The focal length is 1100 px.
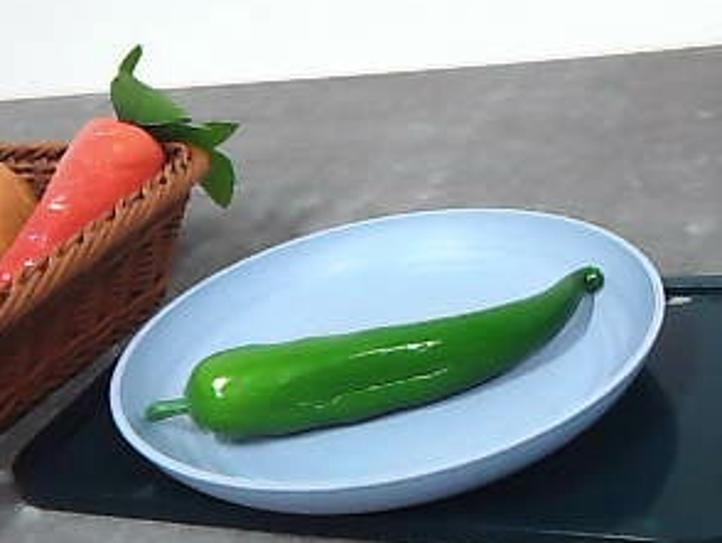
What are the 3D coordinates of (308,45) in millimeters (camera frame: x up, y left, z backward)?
(157, 36, -808)

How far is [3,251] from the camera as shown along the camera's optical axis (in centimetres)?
50.1

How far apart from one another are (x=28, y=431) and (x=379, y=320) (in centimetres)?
14.3

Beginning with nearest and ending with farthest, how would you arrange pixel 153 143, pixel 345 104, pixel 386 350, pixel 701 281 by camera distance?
pixel 386 350, pixel 701 281, pixel 153 143, pixel 345 104

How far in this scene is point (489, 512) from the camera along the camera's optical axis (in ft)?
1.078

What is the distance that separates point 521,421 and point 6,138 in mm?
560

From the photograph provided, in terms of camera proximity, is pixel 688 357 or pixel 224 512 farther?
pixel 688 357

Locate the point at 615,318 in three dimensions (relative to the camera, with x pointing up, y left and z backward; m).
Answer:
(-0.016, -0.091, -0.393)

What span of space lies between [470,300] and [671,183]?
0.152m

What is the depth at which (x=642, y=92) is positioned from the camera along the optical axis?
65.9 centimetres

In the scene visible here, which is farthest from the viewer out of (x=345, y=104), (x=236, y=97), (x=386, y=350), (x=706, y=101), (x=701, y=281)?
(x=236, y=97)

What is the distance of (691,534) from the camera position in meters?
0.300

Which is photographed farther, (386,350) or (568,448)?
(386,350)

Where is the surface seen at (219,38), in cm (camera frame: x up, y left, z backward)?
(16.5, 9.9, -82.8)

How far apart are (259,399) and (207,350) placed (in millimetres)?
69

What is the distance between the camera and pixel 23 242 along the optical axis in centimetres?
47.2

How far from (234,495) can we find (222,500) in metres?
0.036

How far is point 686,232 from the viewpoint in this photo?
0.483 m

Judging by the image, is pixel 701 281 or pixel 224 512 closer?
pixel 224 512

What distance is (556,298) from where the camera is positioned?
40.3 centimetres

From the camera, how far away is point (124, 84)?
53.0 cm

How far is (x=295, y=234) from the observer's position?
1.874 ft

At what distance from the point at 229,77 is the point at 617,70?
0.290m
